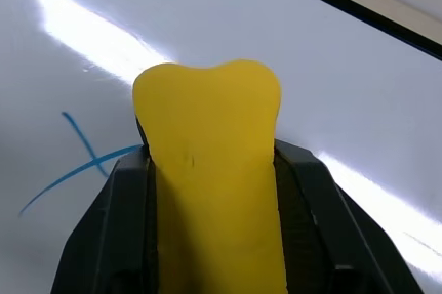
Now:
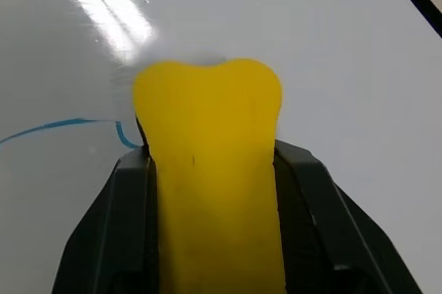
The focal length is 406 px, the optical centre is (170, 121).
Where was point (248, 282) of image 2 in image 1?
moved
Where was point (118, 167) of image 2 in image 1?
on the gripper
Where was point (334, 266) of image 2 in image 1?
on the gripper
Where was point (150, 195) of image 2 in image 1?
on the gripper
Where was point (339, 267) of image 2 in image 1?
on the gripper
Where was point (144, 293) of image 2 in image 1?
on the gripper
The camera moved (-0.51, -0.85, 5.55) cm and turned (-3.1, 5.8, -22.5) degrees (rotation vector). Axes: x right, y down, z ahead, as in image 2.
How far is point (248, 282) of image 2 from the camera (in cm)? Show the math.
Match in image 1: it moved, so can't triangulate
Estimated depth ~ 7.8 cm
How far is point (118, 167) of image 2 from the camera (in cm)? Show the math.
Match in image 1: it moves with the camera, so can't triangulate
Estimated depth ~ 8.4 cm
